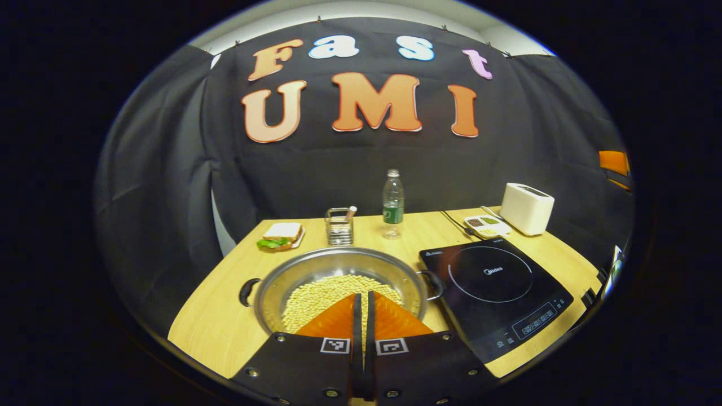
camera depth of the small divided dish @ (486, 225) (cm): 51.5
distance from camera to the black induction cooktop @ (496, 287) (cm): 22.5
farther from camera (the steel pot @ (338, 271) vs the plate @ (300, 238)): plate
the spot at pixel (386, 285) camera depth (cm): 31.9
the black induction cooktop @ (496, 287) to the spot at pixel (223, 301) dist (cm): 55.2
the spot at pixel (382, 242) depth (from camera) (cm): 53.3
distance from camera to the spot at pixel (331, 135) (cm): 67.4
